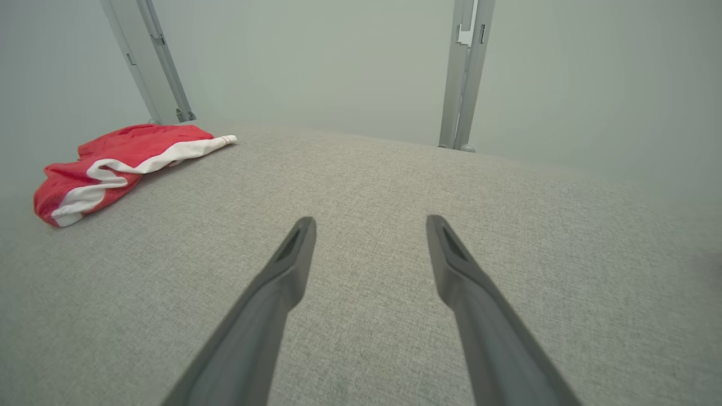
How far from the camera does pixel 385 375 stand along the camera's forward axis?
0.159m

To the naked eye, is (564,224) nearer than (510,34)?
Yes

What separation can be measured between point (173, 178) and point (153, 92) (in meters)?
0.743

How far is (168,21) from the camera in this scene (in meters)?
0.779

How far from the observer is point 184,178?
0.343 m

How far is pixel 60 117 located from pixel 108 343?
821 millimetres

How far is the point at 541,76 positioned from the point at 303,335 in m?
0.625

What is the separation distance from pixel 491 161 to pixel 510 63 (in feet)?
1.052

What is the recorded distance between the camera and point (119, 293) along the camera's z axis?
8.45 inches

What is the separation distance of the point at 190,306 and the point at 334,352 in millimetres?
114

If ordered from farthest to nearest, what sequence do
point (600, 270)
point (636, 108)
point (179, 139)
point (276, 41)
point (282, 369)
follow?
point (276, 41) > point (636, 108) > point (179, 139) > point (600, 270) > point (282, 369)

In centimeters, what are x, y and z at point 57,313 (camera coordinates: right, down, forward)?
(-23.8, 8.8, 20.5)

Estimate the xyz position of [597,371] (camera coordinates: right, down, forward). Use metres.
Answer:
(0.136, 0.098, 0.153)

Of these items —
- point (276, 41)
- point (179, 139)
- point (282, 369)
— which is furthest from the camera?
point (276, 41)

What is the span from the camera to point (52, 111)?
25.55 inches

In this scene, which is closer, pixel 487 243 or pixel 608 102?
pixel 487 243

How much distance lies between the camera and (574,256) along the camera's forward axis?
0.719ft

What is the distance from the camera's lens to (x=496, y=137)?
636mm

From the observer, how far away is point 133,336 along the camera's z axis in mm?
187

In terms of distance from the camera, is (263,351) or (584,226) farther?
(584,226)

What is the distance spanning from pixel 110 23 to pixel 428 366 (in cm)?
109.2

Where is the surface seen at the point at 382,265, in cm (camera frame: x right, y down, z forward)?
(1.7, 5.0, 21.8)

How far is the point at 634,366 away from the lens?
0.504ft
